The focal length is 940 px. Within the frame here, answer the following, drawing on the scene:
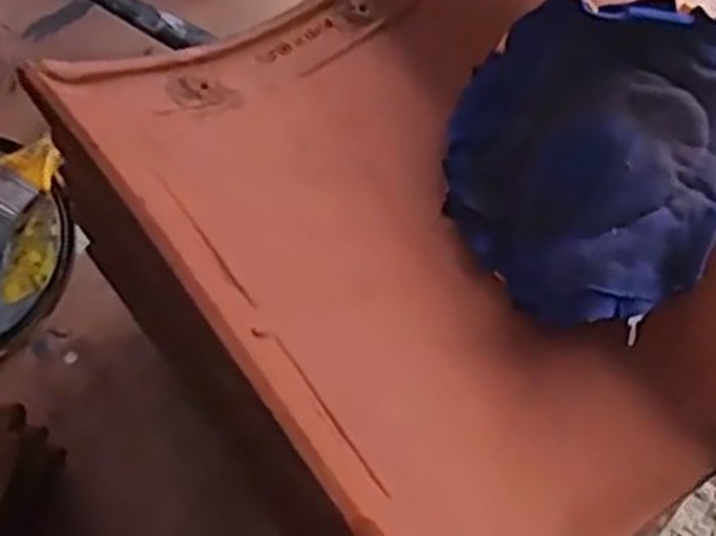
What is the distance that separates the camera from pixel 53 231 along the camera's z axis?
2.334 feet

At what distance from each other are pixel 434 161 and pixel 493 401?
0.13m

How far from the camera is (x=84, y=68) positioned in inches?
17.72

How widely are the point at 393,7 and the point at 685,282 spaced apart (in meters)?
0.22

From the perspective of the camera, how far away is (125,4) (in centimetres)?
72.9

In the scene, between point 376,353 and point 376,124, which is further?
point 376,124

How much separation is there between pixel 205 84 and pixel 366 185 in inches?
3.86

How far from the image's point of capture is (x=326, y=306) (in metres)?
0.43

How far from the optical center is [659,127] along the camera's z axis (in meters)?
0.43

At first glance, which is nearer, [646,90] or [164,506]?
[646,90]

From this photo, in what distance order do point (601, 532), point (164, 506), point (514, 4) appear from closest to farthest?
1. point (601, 532)
2. point (514, 4)
3. point (164, 506)

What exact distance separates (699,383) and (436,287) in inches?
5.13

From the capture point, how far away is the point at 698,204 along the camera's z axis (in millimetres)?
420

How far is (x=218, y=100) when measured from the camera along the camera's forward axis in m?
0.48

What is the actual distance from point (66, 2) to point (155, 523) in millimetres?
466

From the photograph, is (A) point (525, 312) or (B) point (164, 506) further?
(B) point (164, 506)

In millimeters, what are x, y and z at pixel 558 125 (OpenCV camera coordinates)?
(98, -70, 457)

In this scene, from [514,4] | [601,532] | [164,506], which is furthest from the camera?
[164,506]

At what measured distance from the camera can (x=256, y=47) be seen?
50.9 centimetres

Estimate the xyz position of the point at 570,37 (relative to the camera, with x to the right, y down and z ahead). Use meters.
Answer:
(0.103, -0.112, 0.454)

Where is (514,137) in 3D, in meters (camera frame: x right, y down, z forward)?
(0.078, -0.065, 0.467)

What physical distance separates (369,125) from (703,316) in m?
0.19

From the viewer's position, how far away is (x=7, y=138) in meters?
0.80
